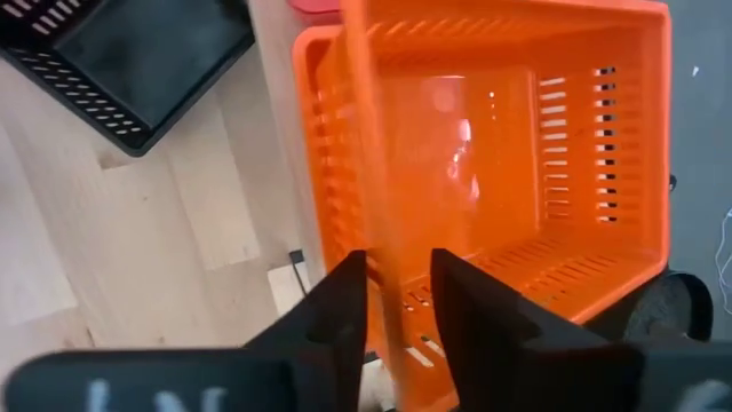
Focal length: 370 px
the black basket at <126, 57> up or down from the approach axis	Up.
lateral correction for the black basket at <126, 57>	Left.
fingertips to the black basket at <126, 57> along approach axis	0.20 m.
